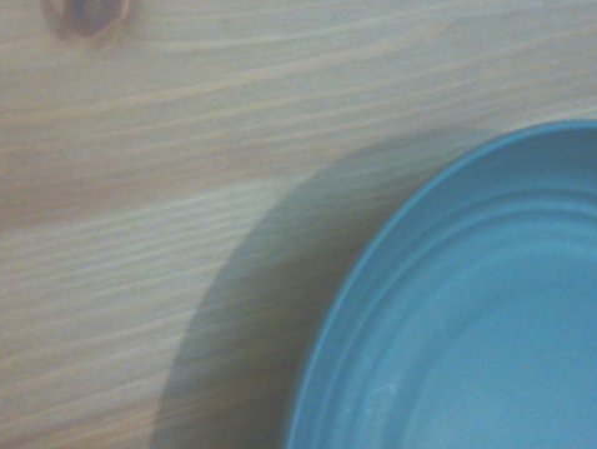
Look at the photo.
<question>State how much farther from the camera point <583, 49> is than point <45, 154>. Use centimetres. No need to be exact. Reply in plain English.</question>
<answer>About 8 centimeters.</answer>
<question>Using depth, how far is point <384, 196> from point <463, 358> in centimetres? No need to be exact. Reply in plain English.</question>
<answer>My estimate is 4 centimeters.</answer>
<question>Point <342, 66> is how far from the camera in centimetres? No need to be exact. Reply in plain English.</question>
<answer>About 20 centimeters from the camera.</answer>
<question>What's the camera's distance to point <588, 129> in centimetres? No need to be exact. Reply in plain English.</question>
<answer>Maybe 19 centimeters.</answer>
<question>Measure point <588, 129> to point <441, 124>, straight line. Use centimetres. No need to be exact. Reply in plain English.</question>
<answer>Just about 4 centimeters.</answer>
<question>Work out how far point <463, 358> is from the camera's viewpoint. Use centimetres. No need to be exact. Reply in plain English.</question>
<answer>Roughly 19 centimeters from the viewpoint.</answer>
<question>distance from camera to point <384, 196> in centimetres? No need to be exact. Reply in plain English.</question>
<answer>Looks like 19 centimeters.</answer>
